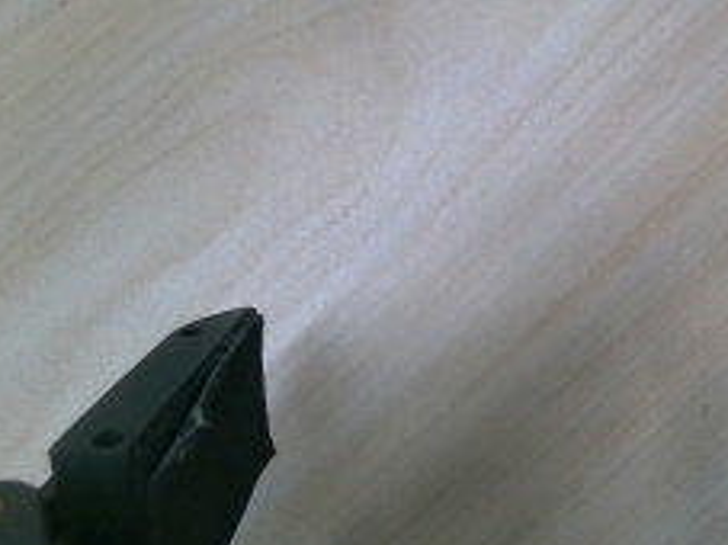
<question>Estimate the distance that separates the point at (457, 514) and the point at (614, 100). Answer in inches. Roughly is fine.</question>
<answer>3 inches</answer>
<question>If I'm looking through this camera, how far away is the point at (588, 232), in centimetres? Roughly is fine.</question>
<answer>12 centimetres</answer>
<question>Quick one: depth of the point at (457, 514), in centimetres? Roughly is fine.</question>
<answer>12 centimetres</answer>
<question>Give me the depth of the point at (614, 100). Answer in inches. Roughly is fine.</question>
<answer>5 inches</answer>
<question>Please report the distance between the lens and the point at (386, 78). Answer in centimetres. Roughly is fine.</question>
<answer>13 centimetres</answer>
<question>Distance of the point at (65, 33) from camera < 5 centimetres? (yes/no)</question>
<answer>No</answer>
